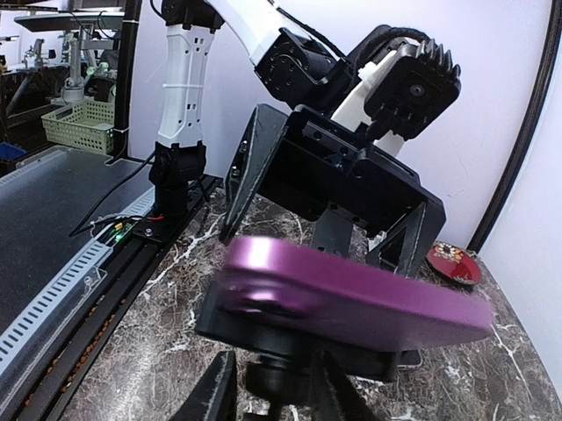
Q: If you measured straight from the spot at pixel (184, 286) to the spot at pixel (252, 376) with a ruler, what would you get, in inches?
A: 13.2 in
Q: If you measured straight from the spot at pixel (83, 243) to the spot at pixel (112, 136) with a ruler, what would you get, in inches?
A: 16.5 in
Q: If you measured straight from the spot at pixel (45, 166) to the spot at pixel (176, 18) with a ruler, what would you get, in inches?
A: 20.7 in
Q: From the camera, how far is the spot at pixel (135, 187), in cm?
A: 61.2 cm
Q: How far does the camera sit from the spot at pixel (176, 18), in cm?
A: 35.9 cm
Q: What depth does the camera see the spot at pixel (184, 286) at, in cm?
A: 40.5 cm
